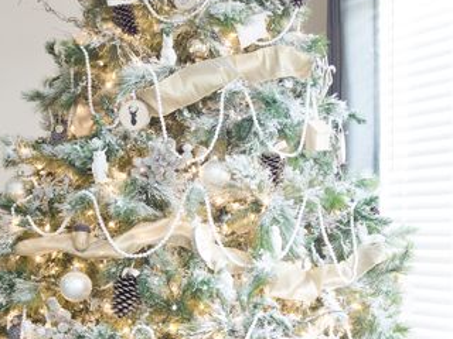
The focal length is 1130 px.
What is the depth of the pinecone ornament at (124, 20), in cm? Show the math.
Opposite edges: (124, 3), (124, 34)
Physical span ≈ 8.3 cm
Span in pixels = 34 - 3 = 31 px
Distance from the camera = focal length × physical span / span in pixels = 1130 × 8.3 / 31 = 302.5 cm
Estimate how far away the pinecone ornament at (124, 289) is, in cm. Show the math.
Opposite edges: (125, 269), (125, 316)
Physical span ≈ 12.3 cm
Span in pixels = 316 - 269 = 47 px
Distance from the camera = focal length × physical span / span in pixels = 1130 × 12.3 / 47 = 295.7 cm
